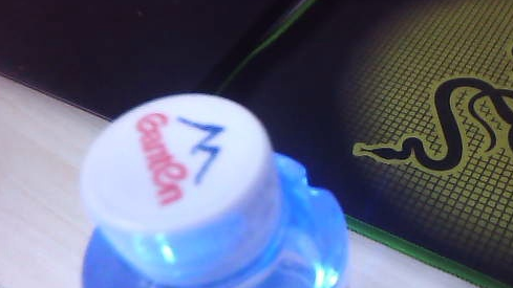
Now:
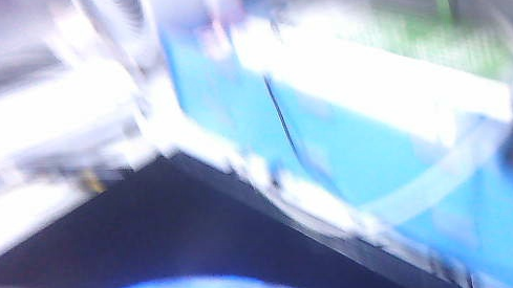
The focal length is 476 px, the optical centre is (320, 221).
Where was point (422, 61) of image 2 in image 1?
out of view
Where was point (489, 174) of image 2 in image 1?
out of view
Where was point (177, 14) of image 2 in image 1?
out of view
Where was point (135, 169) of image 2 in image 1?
out of view
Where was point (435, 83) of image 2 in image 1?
out of view
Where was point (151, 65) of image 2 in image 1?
out of view
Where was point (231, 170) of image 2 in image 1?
out of view
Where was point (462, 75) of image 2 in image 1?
out of view
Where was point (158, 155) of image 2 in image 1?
out of view
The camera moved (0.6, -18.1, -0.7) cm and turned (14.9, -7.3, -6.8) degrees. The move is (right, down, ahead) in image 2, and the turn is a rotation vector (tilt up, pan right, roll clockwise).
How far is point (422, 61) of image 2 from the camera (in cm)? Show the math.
Same point in image 1: out of view, so can't triangulate
Estimated depth ≈ 43.9 cm
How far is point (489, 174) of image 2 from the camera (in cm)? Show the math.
Same point in image 1: out of view, so can't triangulate
Estimated depth ≈ 34.3 cm
